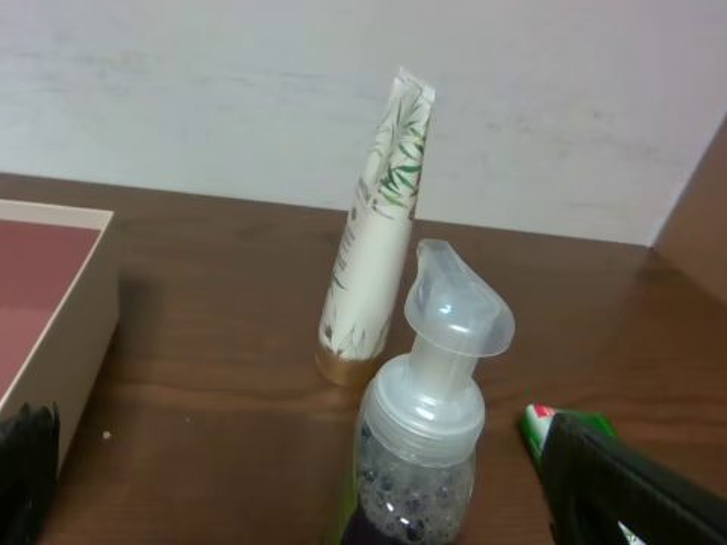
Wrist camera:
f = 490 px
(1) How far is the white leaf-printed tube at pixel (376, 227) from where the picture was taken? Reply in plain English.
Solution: 0.29 meters, roughly.
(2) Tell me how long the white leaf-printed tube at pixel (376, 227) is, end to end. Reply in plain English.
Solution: Roughly 0.21 meters at its longest.
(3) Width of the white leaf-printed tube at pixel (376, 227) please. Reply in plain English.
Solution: I'd put it at 0.04 meters.
